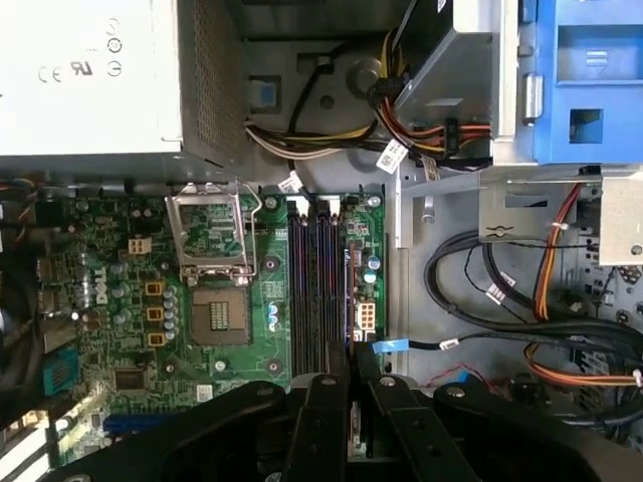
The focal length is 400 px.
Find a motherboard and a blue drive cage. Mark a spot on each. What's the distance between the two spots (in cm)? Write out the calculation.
Motherboard: at (168, 340), depth ≈ 28.4 cm
Blue drive cage: at (588, 50), depth ≈ 12.6 cm
Difference across the image ≈ 23.6 cm
Depth difference = 28.4 - 12.6 = 15.8 cm
Distance = √(difference across the image² + depth difference²) = √(23.6² + 15.8²) = 28.4 cm
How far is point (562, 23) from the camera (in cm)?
12.1
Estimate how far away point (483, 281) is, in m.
0.295
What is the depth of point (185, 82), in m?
0.138
